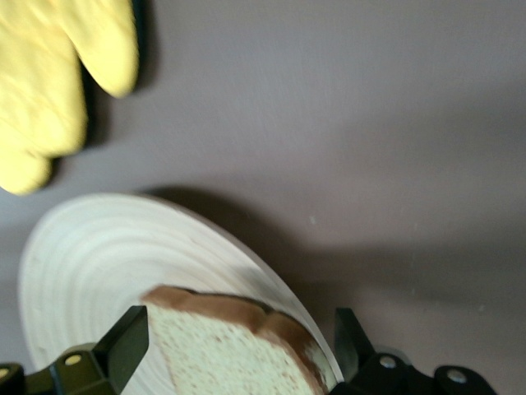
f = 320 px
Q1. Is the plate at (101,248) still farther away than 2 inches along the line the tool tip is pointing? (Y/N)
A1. Y.

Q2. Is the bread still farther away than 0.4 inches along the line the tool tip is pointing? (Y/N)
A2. Y.

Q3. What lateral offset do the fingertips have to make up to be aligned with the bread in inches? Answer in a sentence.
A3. Centering the tool tip on the bread calls for a sideways translation of 0.5 inches to the left.

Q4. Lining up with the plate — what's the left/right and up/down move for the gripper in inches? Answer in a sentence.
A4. Relative to where the gripper currently aims, the plate lies 4.5 inches to the left and 0.5 inches up.

